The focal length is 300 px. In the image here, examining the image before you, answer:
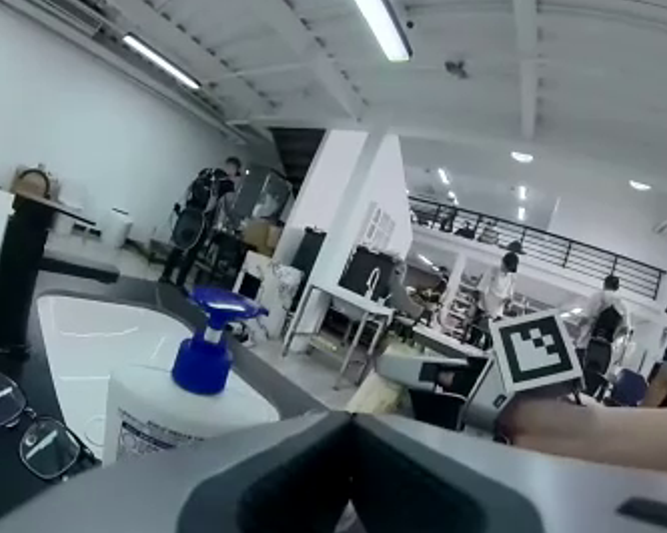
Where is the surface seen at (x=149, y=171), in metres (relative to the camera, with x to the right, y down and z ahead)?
(-2.876, -1.482, 4.234)

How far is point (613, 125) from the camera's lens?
183.3 centimetres

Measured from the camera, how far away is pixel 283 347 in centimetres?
291.6

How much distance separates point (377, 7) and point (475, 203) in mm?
4017

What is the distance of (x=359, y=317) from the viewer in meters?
2.694

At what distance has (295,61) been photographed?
9.749 feet

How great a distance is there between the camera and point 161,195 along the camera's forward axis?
14.762 feet

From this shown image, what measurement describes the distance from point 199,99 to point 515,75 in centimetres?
441.4

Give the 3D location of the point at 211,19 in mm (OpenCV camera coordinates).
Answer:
(-1316, -2614, 2573)

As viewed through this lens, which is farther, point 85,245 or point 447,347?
point 85,245

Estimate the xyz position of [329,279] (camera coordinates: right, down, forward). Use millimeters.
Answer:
(-42, 133, 3089)

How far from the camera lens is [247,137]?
4963 mm

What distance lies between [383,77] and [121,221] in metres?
4.108

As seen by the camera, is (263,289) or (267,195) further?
(267,195)

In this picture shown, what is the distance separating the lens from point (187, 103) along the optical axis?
4130mm

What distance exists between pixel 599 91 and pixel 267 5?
2707 millimetres

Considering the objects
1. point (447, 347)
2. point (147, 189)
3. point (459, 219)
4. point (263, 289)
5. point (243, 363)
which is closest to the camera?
point (243, 363)

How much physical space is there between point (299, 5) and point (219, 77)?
6.404 ft

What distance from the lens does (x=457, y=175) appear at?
4474 millimetres

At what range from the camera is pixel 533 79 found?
67.40 inches

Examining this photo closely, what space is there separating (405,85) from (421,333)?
238.7 centimetres

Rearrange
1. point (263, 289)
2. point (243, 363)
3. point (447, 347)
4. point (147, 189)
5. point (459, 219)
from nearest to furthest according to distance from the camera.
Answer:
point (243, 363), point (447, 347), point (263, 289), point (147, 189), point (459, 219)
